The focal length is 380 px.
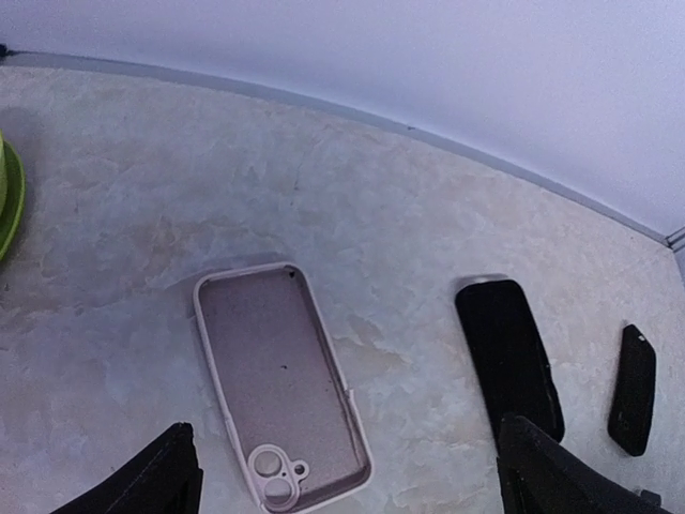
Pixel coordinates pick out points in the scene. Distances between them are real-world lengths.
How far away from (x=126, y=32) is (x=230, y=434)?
0.351 metres

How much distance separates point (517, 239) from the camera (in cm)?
35.6

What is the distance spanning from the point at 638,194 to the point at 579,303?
294 mm

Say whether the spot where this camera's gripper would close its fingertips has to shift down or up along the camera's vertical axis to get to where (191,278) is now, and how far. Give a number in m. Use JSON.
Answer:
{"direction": "up", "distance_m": 0.037}

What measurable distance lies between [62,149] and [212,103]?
13.5 cm

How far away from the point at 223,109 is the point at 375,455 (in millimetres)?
294

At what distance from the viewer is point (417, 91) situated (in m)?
0.354

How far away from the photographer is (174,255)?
23.1 centimetres

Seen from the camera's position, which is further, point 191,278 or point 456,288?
point 456,288

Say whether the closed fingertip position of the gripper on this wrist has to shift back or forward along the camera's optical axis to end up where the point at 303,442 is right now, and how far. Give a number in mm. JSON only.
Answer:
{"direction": "forward", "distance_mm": 113}

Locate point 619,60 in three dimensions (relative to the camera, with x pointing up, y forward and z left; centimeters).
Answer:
(20.5, 28.3, -28.7)

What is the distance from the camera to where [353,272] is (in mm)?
272

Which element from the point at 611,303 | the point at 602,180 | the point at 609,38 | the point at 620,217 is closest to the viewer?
the point at 609,38

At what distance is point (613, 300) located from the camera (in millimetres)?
381

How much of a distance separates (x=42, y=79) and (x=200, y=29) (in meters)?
0.163

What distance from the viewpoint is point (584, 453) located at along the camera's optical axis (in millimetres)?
270

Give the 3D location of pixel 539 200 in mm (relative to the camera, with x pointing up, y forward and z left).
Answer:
(67, 404, -232)

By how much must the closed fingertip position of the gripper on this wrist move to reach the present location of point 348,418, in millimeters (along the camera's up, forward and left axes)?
(-49, 128, -2)

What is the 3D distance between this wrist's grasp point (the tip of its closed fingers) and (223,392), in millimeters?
133

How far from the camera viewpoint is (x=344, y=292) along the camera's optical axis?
26.2cm

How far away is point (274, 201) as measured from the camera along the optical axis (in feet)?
0.905

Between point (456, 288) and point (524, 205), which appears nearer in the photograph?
point (456, 288)

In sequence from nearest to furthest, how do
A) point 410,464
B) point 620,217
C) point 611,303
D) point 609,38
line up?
point 410,464, point 609,38, point 611,303, point 620,217

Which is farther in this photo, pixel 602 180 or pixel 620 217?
pixel 620 217

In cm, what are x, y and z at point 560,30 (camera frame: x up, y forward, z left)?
(21.3, 26.9, -20.3)

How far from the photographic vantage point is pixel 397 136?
358mm

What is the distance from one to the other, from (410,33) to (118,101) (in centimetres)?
26.3
